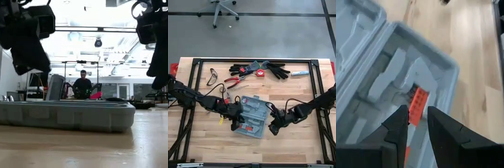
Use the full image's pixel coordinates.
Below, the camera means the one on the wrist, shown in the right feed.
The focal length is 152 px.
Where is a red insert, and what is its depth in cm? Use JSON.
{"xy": [418, 99], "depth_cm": 19.0}
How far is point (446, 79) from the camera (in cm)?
23.1
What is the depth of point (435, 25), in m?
0.272
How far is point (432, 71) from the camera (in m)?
0.230
